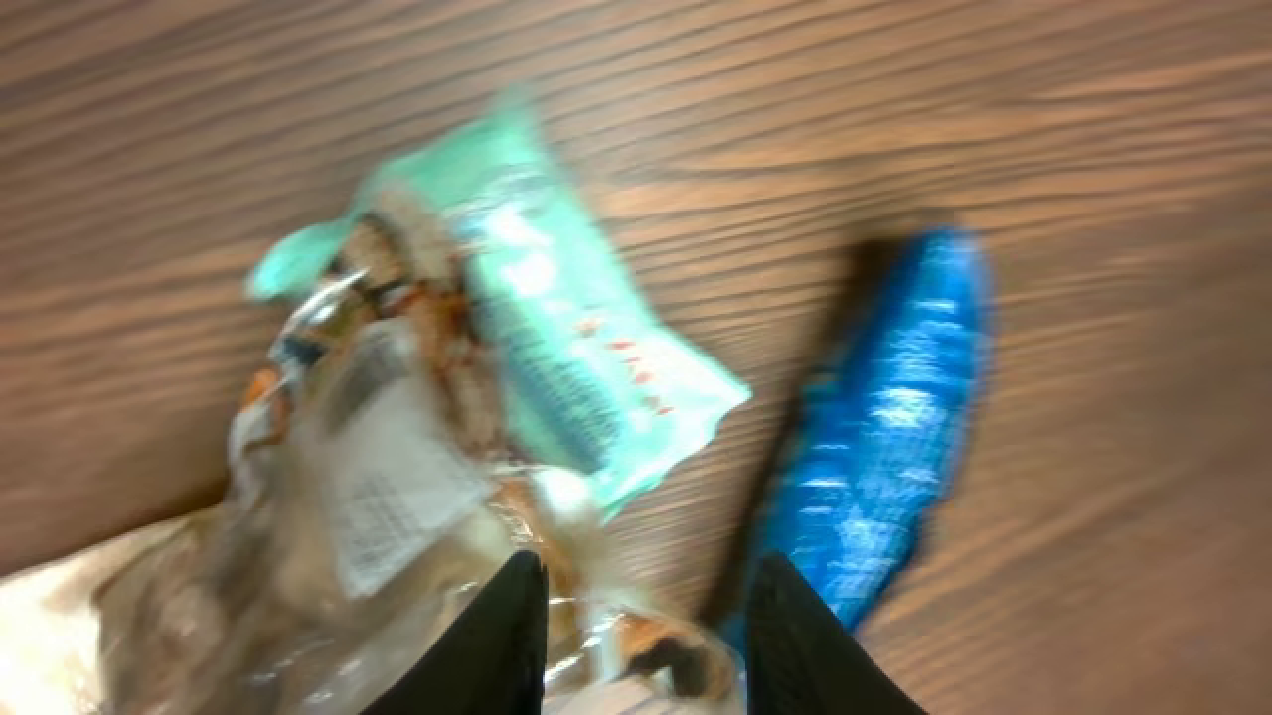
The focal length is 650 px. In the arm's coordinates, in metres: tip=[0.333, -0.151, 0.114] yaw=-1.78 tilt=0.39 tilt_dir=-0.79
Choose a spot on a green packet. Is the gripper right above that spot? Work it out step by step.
Green packet: at (621, 398)
Going straight down, the gripper lands at: (587, 486)
Gap right in the picture ≈ 0.018 m
Gap up in the picture ≈ 0.009 m
Picture right, in the arm's axes = (cos(yaw), sin(yaw)) = (cos(-1.78), sin(-1.78)) = (-0.208, -0.978)
Picture up, in the arm's axes = (-sin(yaw), cos(yaw)) = (0.978, -0.208)
Move = gap right × picture right + gap up × picture up = 0.018 × (-0.208, -0.978) + 0.009 × (0.978, -0.208) = (0.005, -0.019) m
Goal = tip + move = (0.333, -0.151) + (0.005, -0.019) = (0.338, -0.170) m
Distance to move = √(0.005² + (-0.019)²) = 0.01965 m
Lined up (within 0.02 m)? 0.01965 < 0.02, so yes
